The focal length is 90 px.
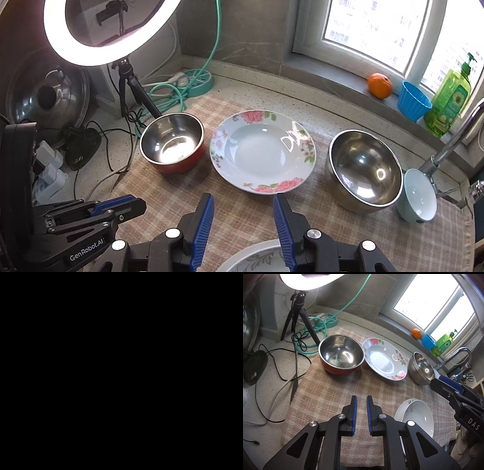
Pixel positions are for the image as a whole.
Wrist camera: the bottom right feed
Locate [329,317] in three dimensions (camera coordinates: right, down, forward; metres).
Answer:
(-0.156, -0.276, 0.371)

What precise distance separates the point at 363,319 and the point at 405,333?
9.88 inches

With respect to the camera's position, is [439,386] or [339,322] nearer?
[439,386]

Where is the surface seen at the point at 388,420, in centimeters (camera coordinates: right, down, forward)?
(2.3, 4.1, 7.2)

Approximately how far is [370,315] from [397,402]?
437mm

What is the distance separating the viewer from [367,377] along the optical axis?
0.872 feet

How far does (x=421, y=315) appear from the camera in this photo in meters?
0.447

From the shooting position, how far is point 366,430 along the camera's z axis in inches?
7.51

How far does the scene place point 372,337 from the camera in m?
0.446

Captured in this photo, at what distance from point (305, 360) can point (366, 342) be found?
0.211 meters

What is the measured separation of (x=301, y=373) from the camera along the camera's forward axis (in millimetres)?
227

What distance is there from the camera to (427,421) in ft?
0.771

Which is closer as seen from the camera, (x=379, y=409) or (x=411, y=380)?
(x=379, y=409)

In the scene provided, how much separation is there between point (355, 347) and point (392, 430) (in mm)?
226

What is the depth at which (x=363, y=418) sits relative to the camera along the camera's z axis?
203 millimetres

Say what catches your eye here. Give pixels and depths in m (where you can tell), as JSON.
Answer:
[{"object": "red steel-lined bowl", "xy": [340, 355], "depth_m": 0.247}, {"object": "tap", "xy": [461, 349]}, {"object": "checked cloth", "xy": [336, 394], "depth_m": 0.211}, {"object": "floral plate", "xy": [384, 361], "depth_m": 0.325}, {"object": "steel bowl", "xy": [421, 368]}]

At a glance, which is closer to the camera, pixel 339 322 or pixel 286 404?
pixel 286 404

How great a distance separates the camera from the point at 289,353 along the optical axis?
0.784 ft
